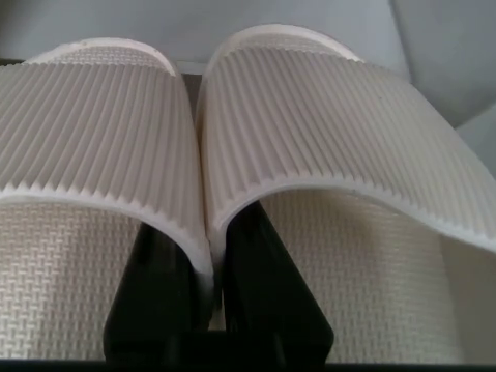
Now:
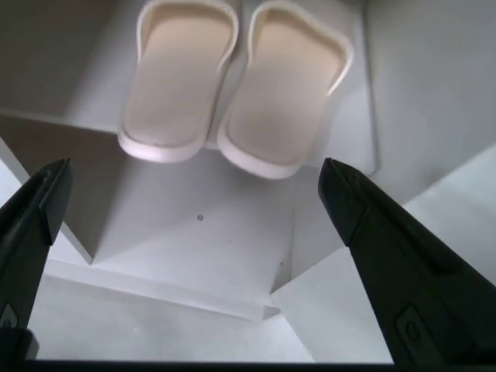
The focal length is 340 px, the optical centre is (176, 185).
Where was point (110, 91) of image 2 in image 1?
[31, 17]
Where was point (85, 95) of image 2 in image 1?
out of view
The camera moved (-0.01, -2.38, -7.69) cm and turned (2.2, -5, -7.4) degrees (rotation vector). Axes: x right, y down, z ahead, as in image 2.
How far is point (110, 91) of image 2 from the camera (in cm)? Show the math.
In image 1: (31, 17)
Lens distortion: small
Without the rotation = (31, 17) rotated by (-2.2, 5, 7.4) degrees = (88, 23)
Parallax in y = 23 - 91 = -68 px
Pixels from centre = 23 - 185 = -162 px
Depth = (focal length · move down - pixels from centre · move ahead) / parallax = (340 · (-2.38) - (-162) · (-7.69)) / (-68) = (-809.2 - 1245.78) / (-68) = -2054.98 / (-68) = 30.2 cm
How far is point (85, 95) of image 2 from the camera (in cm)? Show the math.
In image 1: out of view, so can't triangulate
Depth by eye ≈ 29.7 cm
